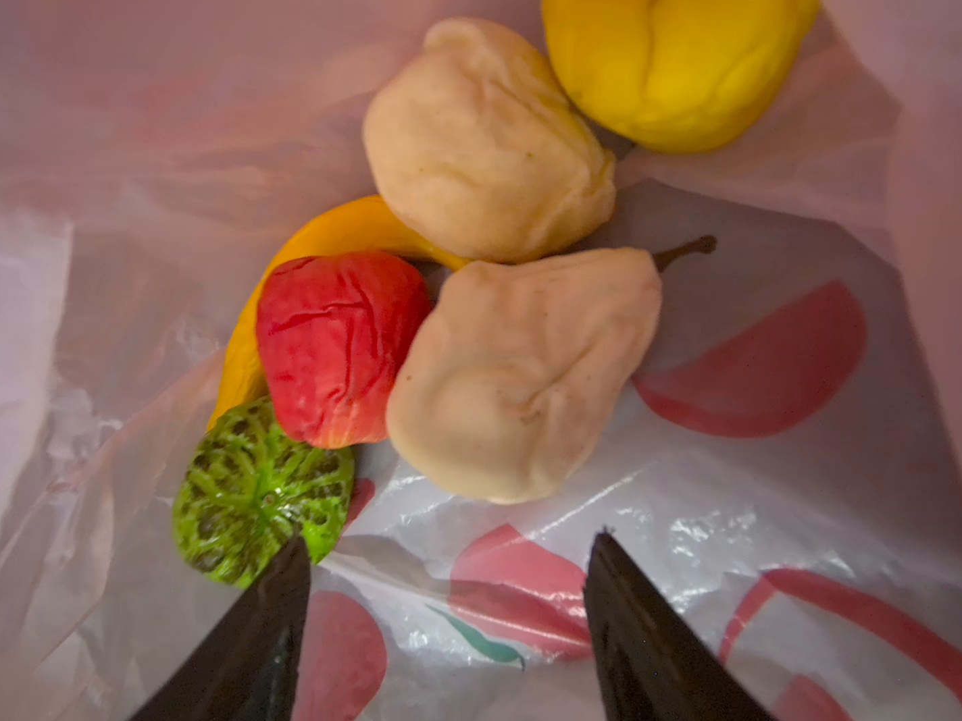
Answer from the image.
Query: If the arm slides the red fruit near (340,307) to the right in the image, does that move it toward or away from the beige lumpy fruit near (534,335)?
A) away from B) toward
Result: B) toward
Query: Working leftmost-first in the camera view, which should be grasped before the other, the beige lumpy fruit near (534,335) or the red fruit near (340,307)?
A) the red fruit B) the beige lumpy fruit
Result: A) the red fruit
